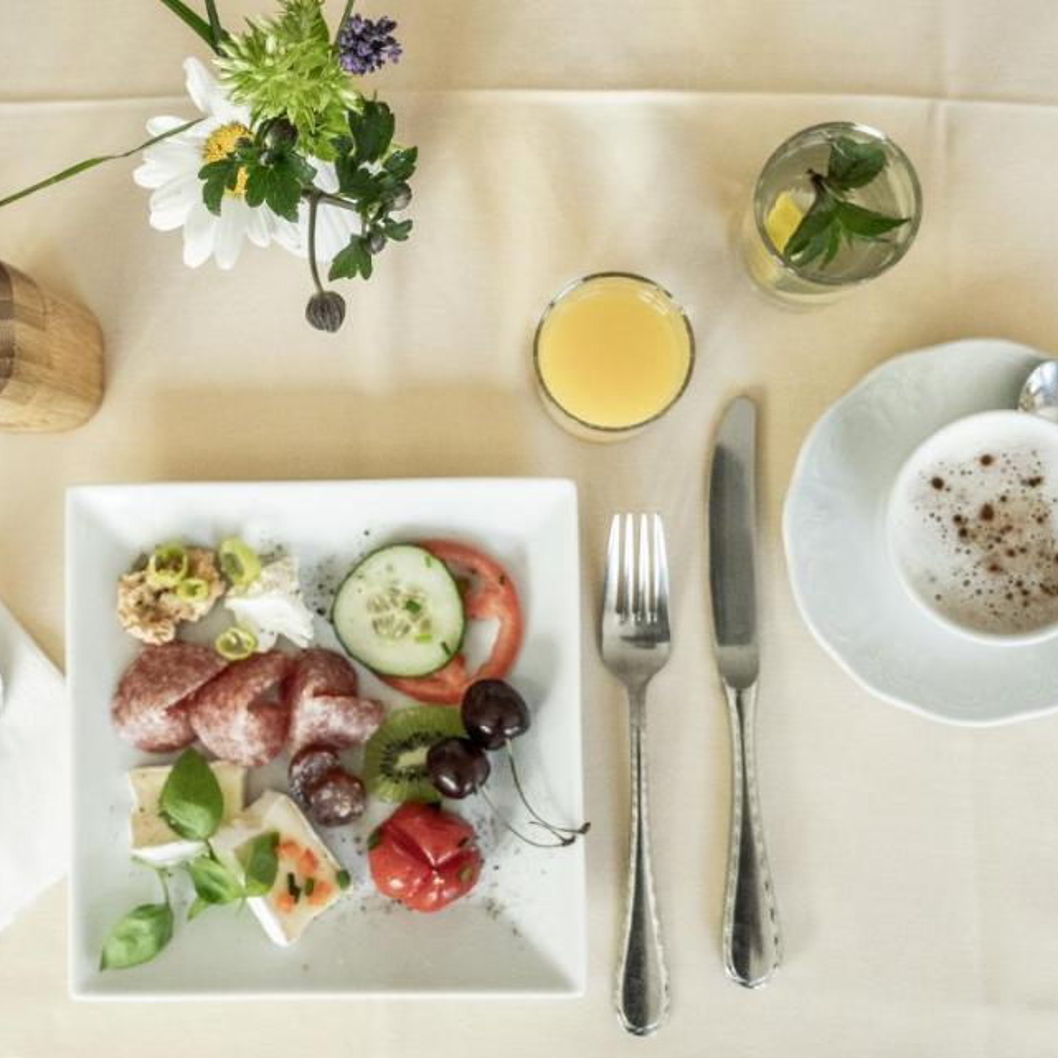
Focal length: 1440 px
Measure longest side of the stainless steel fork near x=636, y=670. 0.198m
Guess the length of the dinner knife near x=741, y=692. 0.224m
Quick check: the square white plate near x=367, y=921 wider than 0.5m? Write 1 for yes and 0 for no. 0
